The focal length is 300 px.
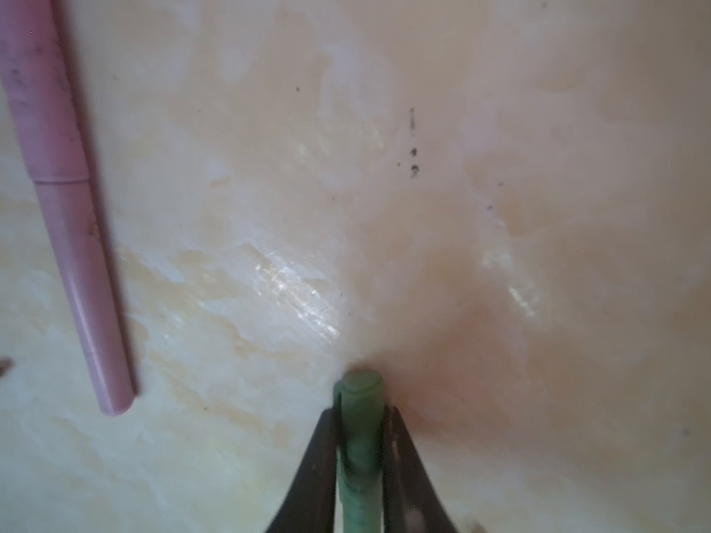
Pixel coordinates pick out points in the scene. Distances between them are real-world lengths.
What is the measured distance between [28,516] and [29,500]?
15mm

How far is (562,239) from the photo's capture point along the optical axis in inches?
2.83

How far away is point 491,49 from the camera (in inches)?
2.46

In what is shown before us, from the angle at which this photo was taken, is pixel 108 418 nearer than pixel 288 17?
No

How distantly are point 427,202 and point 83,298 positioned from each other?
111mm

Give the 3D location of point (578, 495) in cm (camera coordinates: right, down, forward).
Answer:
(6.9, 6.6, 9.4)

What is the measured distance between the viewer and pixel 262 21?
2.74 inches

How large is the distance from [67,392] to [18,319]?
3.3 centimetres

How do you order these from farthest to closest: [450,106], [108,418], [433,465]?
1. [108,418]
2. [433,465]
3. [450,106]

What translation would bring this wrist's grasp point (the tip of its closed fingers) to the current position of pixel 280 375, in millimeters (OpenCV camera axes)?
(-25, -12, 6)

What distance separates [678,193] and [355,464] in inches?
4.00

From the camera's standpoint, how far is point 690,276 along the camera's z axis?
0.069 meters

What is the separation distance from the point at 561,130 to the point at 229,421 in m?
0.133

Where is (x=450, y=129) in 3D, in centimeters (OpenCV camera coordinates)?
(2.2, -3.0, 6.9)

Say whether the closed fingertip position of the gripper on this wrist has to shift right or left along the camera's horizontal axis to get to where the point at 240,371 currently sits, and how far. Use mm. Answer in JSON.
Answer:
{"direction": "left", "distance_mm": 40}

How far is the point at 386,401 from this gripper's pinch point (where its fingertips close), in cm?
1.2

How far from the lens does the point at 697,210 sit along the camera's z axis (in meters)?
0.065

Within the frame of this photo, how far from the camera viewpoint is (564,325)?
79mm

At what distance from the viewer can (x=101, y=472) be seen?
0.141 meters

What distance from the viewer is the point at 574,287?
75 millimetres

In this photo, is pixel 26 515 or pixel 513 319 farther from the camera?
pixel 26 515

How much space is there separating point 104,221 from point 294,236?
0.214 ft

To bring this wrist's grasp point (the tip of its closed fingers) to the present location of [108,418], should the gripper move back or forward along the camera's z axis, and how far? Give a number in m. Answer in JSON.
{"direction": "forward", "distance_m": 0.032}

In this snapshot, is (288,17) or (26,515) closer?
(288,17)

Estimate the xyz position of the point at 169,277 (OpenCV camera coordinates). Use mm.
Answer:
(-61, 3, 99)

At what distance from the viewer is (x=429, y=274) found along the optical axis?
81 millimetres

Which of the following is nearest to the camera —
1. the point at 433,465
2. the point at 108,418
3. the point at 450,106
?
the point at 450,106
